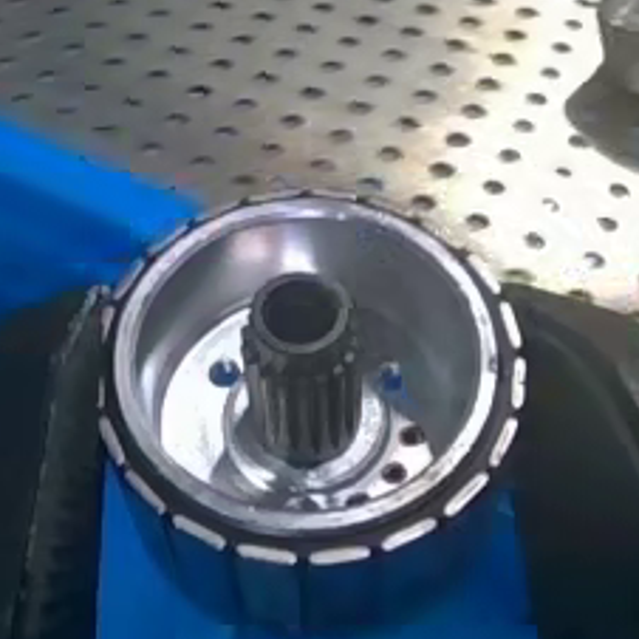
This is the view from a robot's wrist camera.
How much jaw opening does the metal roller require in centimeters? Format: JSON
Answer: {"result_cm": 3.4}
